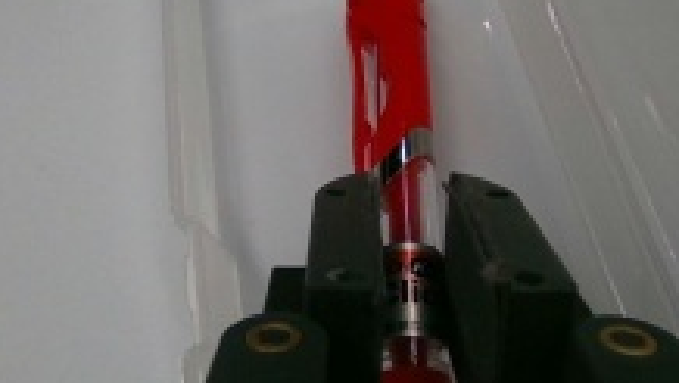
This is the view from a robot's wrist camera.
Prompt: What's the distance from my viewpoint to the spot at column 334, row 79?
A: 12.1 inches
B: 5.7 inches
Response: B: 5.7 inches

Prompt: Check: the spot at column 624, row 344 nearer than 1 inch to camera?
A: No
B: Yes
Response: A: No

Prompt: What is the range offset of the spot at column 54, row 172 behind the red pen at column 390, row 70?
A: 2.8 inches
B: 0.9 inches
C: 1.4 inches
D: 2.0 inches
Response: C: 1.4 inches

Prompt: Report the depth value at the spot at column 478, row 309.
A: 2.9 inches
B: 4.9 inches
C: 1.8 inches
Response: A: 2.9 inches

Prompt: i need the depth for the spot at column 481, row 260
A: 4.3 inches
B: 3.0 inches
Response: B: 3.0 inches

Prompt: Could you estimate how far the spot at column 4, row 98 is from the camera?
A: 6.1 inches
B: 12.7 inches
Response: A: 6.1 inches

